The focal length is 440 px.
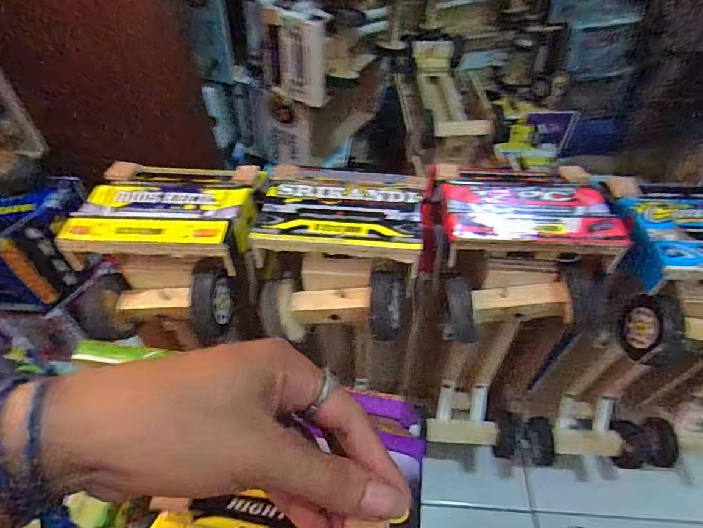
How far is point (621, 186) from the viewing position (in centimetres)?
41.3

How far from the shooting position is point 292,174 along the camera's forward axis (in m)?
0.426

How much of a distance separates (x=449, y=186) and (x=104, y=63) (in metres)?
0.497

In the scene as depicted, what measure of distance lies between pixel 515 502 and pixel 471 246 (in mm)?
493

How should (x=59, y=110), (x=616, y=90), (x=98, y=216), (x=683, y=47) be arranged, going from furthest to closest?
(x=616, y=90) > (x=683, y=47) > (x=59, y=110) > (x=98, y=216)

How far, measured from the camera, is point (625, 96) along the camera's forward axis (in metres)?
1.084

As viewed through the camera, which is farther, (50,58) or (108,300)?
(50,58)

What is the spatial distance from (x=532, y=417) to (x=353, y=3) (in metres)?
0.598

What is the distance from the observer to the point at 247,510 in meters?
0.242

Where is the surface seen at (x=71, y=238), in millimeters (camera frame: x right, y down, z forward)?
(-224, -21, 353)

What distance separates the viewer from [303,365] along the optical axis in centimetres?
20.8

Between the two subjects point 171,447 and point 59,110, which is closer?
point 171,447

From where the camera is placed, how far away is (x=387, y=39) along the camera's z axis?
0.726m

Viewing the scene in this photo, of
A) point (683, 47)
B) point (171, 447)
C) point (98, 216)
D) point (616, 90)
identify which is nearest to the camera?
point (171, 447)

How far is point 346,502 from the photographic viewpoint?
186 mm

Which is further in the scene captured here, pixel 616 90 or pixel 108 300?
pixel 616 90

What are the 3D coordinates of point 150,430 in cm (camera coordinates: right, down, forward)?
(-7.2, 6.0, 15.9)

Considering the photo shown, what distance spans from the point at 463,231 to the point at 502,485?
49.8 centimetres

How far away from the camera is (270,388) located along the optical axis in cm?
19.3

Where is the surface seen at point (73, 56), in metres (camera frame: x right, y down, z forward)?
(-0.367, -0.273, 0.582)

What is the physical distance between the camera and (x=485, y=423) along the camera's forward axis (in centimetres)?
59.8

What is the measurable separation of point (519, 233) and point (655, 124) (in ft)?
3.052

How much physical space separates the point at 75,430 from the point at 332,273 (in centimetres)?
25.5
